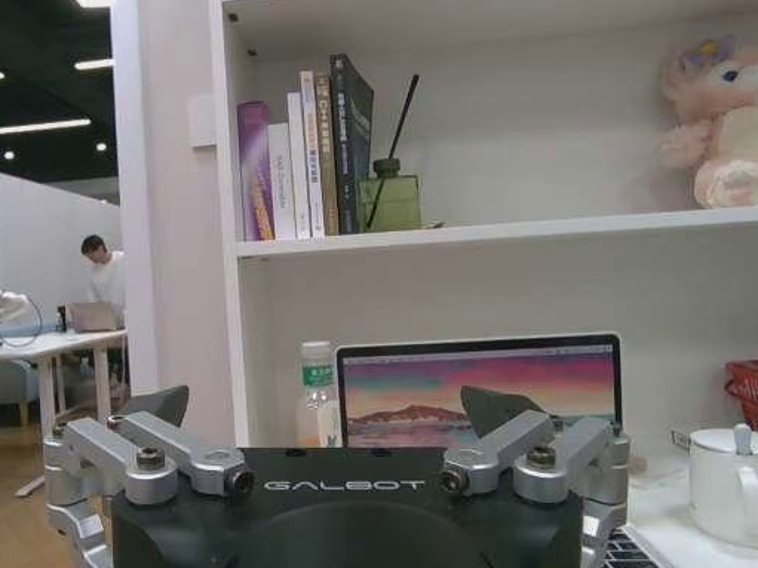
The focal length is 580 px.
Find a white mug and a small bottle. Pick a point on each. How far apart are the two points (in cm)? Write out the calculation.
White mug: at (727, 456), depth ≈ 56.9 cm
Small bottle: at (318, 411), depth ≈ 74.5 cm
Difference across the image ≈ 39.9 cm
Depth difference = 74.5 − 56.9 = 17.6 cm
Distance = √(difference across the image² + depth difference²) = √(39.9² + 17.6²) = 43.6 cm
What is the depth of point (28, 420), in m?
4.280
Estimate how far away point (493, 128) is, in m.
0.953
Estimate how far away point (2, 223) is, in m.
5.104
